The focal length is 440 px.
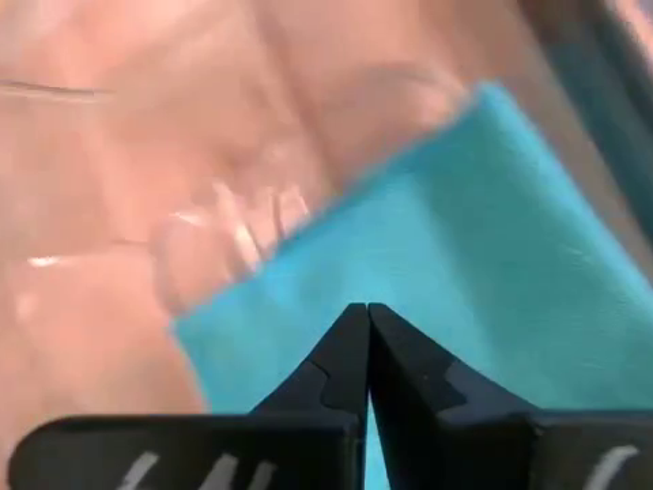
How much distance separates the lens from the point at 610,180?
0.529ft

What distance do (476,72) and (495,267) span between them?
0.249ft

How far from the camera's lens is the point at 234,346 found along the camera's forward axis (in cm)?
17.9

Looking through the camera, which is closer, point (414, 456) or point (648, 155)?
point (414, 456)

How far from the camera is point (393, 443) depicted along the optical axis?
8.0 centimetres

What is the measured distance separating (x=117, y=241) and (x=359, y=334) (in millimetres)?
142

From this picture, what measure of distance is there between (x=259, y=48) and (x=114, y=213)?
0.308 ft

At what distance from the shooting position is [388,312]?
0.10 metres

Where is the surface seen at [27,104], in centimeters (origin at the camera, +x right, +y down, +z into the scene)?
(-13.6, -6.4, 20.0)

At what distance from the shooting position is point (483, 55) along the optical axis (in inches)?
6.76

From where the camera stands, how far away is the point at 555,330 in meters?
0.16

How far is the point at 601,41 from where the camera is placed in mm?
165

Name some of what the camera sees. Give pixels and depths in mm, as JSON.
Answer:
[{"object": "folded teal towel", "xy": [457, 245], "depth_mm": 169}]

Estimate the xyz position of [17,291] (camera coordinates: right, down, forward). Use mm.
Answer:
(-137, 21, 194)

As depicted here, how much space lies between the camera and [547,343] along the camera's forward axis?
0.16 metres

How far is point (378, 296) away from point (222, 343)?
0.07 metres

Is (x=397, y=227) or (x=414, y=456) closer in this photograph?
(x=414, y=456)

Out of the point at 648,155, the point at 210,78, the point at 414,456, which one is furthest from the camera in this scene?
the point at 210,78
